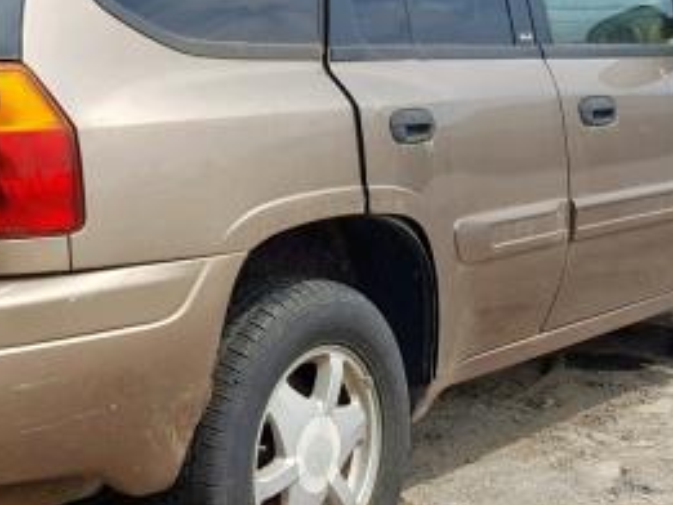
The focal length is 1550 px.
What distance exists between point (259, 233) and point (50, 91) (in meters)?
0.61

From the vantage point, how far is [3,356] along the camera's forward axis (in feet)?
9.47

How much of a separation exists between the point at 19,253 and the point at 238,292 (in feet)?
2.35

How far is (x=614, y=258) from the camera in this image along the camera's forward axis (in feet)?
15.4

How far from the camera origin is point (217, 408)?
3.36 metres

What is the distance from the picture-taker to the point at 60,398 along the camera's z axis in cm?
299

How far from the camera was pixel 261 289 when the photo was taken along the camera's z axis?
355 cm

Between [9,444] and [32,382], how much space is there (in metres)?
0.13

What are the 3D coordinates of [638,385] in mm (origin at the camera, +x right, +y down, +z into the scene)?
(1071, 470, 5755)

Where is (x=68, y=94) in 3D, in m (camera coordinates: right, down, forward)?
(-0.52, -0.31, 2.99)

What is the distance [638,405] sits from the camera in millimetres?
5493

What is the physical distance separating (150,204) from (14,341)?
1.34ft

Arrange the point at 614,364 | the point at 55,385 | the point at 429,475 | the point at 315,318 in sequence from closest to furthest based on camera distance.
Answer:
the point at 55,385 < the point at 315,318 < the point at 429,475 < the point at 614,364

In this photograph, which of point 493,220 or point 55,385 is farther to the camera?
point 493,220

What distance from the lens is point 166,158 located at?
3.13m

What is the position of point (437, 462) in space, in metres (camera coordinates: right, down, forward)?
(0.30, 0.63, 4.78)

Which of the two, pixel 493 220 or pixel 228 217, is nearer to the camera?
pixel 228 217

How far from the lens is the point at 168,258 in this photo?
124 inches

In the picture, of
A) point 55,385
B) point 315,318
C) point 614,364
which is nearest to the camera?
point 55,385

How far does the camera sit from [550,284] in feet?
14.6

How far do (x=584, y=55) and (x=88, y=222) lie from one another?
6.80 feet

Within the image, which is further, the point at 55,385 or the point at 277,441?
the point at 277,441

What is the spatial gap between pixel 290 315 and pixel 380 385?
422mm
